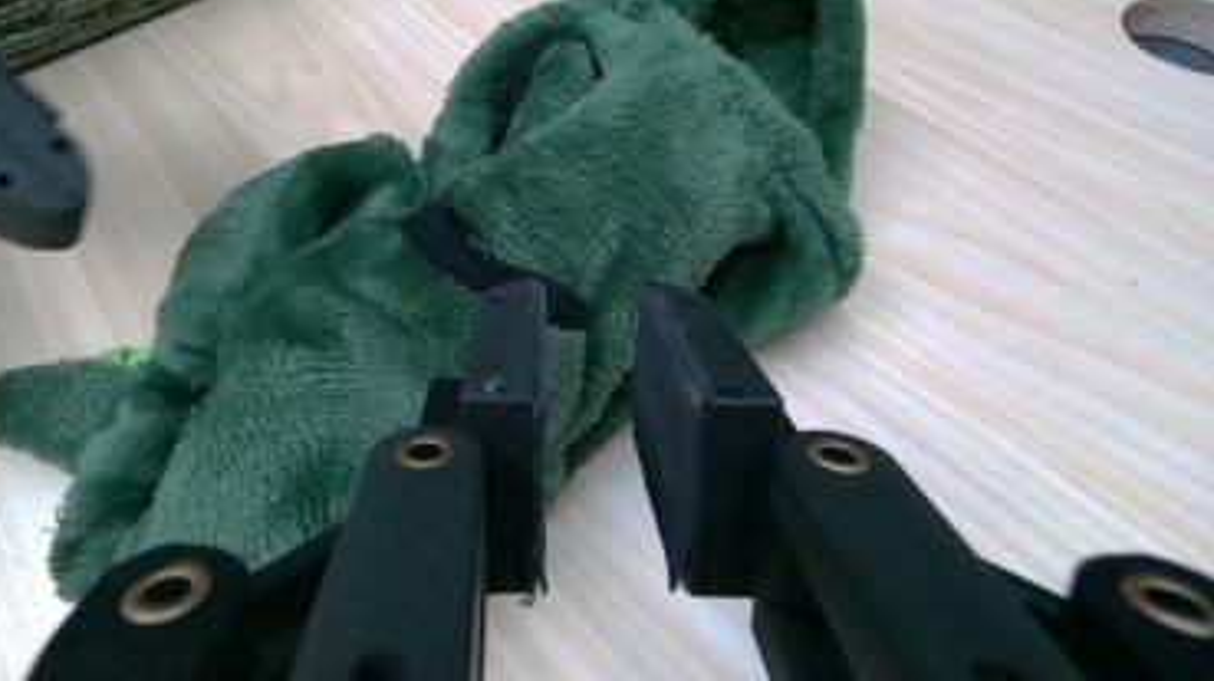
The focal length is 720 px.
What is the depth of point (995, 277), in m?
0.21
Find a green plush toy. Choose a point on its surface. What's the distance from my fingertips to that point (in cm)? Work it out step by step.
Where the fingertips would meet: pixel (575, 327), depth ≈ 11.2 cm
Green plush toy: pixel (639, 146), depth ≈ 16.5 cm
Ahead = object depth − fingertip depth = 16.5 − 11.2 = 5.3 cm
Right of the fingertips ≈ 1.9 cm
Down from the fingertips ≈ -3.9 cm
Total distance = √(ahead² + right² + down²) = √(5.3² + 1.9² + (-3.9)²) = 6.8 cm
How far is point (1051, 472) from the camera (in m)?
0.18
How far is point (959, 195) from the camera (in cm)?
22.9
